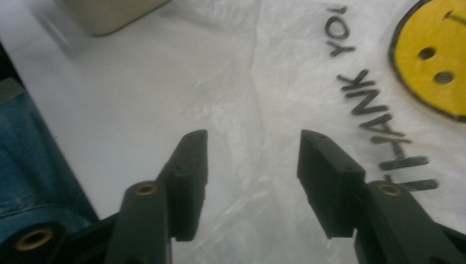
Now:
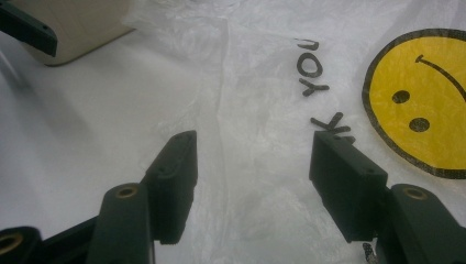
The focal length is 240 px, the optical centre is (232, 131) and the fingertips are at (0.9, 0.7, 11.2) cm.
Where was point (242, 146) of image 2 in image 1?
[274, 98]
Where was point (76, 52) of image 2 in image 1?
[119, 23]
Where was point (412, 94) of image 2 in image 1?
[438, 49]
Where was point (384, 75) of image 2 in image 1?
[410, 34]
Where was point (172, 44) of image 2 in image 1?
[205, 13]
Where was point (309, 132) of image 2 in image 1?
[335, 87]
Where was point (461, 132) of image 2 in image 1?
out of view
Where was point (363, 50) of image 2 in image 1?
[390, 12]
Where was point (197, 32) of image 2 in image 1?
[228, 2]
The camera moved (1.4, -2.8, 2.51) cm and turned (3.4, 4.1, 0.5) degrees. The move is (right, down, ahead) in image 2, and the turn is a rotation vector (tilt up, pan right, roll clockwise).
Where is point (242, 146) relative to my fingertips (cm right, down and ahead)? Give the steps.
In image 1: (274, 98)
Lens distortion: small
With the camera's turn undone = (274, 98) rotated by (-3.4, -4.1, -0.5) degrees = (256, 112)
Shift in y = 112 - 146 = -34 px
Pixels from centre = 112 - 131 = -19 px
Depth = (focal length · move down - pixels from centre · move ahead) / shift = (240 · (-2.8) - (-19) · 2.51) / (-34) = (-672 - (-47.69)) / (-34) = -624.31 / (-34) = 18.4 cm
Right of the camera = (x - centre x) · depth / focal length = (242 - 232) · 18.4 / 240 = 0.8 cm
Down from the camera = (y - centre y) · depth / focal length = (146 - 131) · 18.4 / 240 = 1.1 cm
From the fingertips = (right, down, depth) - fingertips = (0.8, 1.1, 18.4) - (0.9, 0.7, 11.2) = (-0.1, 0.4, 7.2) cm
If I closed now, would that point be between the fingertips? no
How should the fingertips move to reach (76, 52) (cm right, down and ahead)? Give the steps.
In image 1: (119, 23)
Lens distortion: small
With the camera's turn undone = (119, 23) rotated by (-3.4, -4.1, -0.5) degrees = (100, 37)
Shift in x = 100 - 76 = 24 px
Pixels from centre = 100 - 232 = -132 px
Depth = (focal length · move right - pixels from centre · move ahead) / shift = (240 · 1.4 - (-132) · 2.51) / 24 = (336 - (-331.32)) / 24 = 667.32 / 24 = 27.8 cm
Right of the camera ≈ -18.3 cm
Down from the camera ≈ -9.3 cm
From the fingertips = (right, down, depth) - fingertips = (-18.3, -9.3, 27.8) - (0.9, 0.7, 11.2) = (-19.2, -10.0, 16.6) cm
If I closed now, would that point be between the fingertips? no
